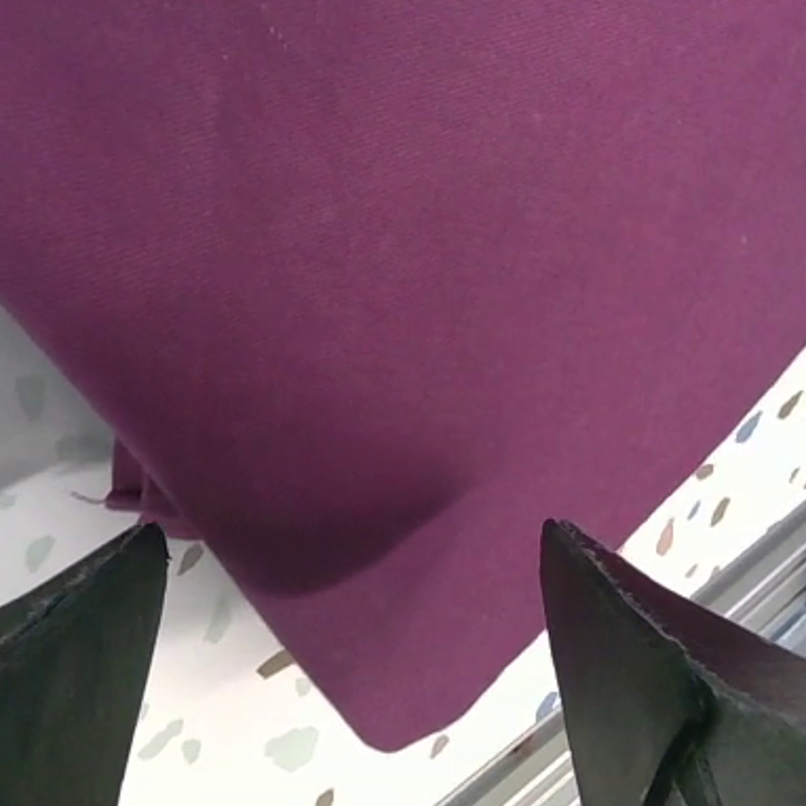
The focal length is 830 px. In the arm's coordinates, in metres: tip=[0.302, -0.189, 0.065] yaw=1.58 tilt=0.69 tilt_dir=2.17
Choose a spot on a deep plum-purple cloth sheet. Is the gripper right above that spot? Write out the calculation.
Deep plum-purple cloth sheet: pixel (420, 207)
Where the gripper would land: (329, 507)
Error right in the picture ≈ 0.020 m
Error up in the picture ≈ 0.054 m
Picture right, in the arm's axes = (cos(yaw), sin(yaw)) = (cos(1.58), sin(1.58)) = (-0.009, 1.000)
Picture up, in the arm's axes = (-sin(yaw), cos(yaw)) = (-1.000, -0.009)
Move = error right · picture right + error up · picture up = 0.020 · (-0.009, 1.000) + 0.054 · (-1.000, -0.009) = (-0.054, 0.020) m
New position = tip + move = (0.302, -0.189) + (-0.054, 0.020) = (0.248, -0.169) m
Distance to move = √((-0.054)² + 0.020²) = 0.058 m
Lined up (within 0.02 m)? 0.058 ≥ 0.02, so no
